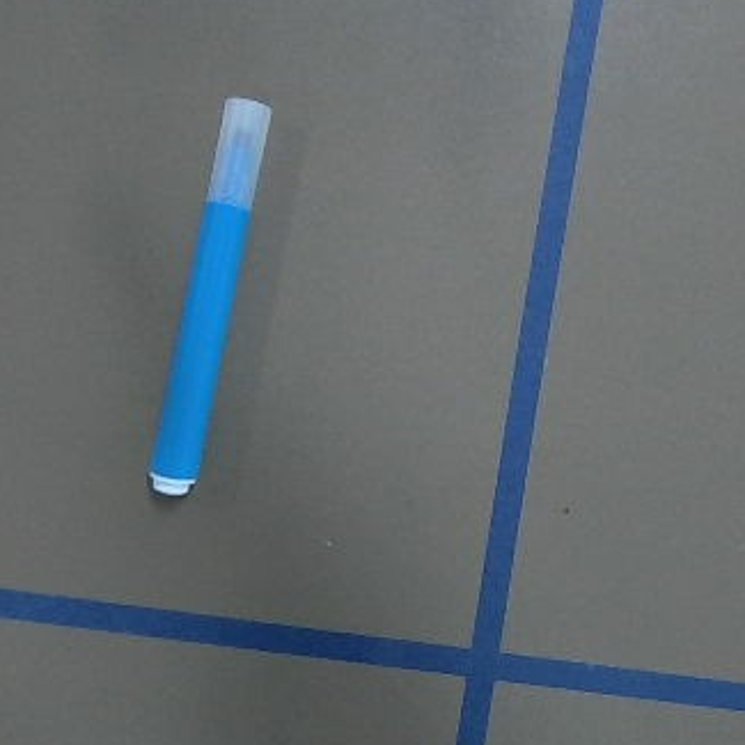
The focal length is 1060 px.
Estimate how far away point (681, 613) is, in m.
0.37
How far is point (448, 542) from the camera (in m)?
0.37
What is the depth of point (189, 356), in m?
0.35
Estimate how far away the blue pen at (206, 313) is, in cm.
35.2
